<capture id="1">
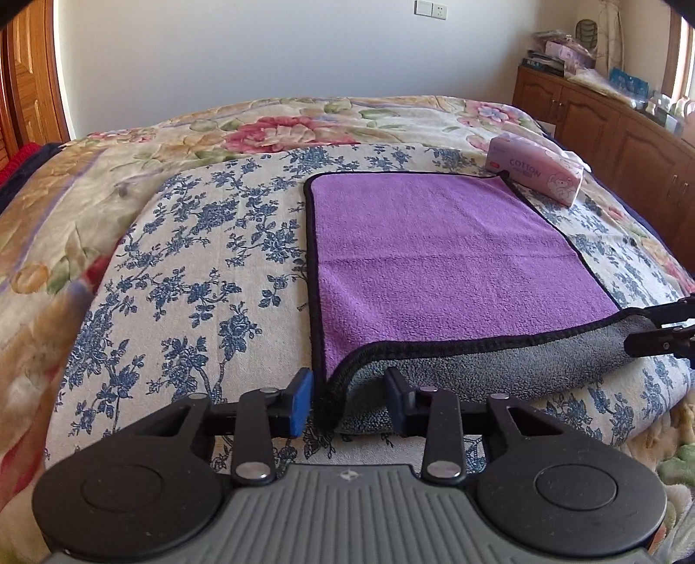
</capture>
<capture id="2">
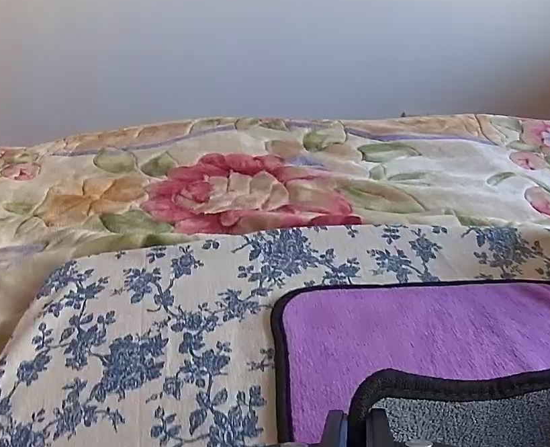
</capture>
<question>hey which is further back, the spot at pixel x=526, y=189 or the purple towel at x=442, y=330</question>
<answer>the spot at pixel x=526, y=189</answer>
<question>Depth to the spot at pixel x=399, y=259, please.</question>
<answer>approx. 46.1 cm</answer>
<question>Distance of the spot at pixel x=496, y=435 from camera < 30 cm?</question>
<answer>yes</answer>
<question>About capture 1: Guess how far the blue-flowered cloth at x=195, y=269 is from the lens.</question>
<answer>approx. 25.9 cm</answer>
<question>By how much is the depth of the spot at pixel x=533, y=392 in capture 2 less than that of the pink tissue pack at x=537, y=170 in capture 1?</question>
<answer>23.5 cm</answer>
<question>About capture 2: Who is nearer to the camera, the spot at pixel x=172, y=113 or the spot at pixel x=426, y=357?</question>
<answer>the spot at pixel x=426, y=357</answer>
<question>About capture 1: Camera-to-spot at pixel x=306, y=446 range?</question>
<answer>approx. 15.8 cm</answer>
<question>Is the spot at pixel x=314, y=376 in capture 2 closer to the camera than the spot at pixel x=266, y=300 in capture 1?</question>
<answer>no</answer>
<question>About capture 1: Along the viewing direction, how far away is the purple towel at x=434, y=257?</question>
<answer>approx. 27.5 cm</answer>
